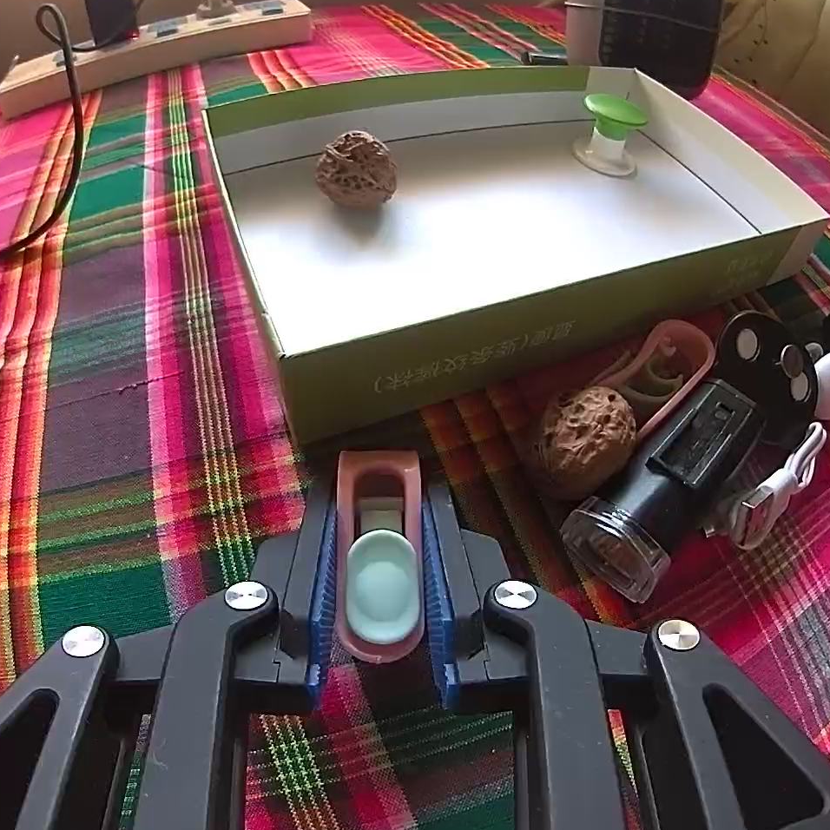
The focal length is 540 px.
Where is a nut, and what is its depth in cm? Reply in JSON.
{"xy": [354, 174], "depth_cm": 18.6}
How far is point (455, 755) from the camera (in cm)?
9.0
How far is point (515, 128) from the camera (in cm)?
25.4
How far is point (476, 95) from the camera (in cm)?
23.5
